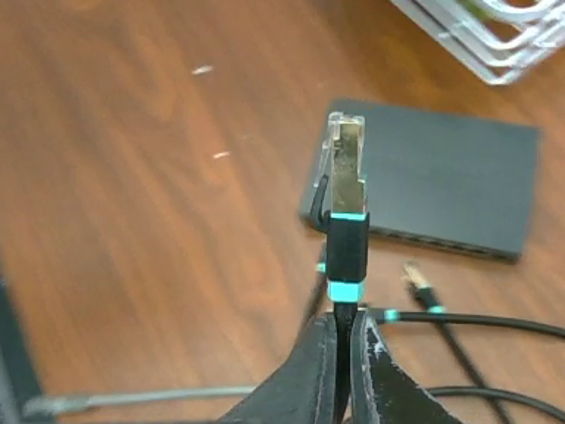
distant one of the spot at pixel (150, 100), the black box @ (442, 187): the spot at pixel (150, 100)
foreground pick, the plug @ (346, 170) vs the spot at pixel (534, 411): the plug @ (346, 170)
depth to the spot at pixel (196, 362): 41 centimetres
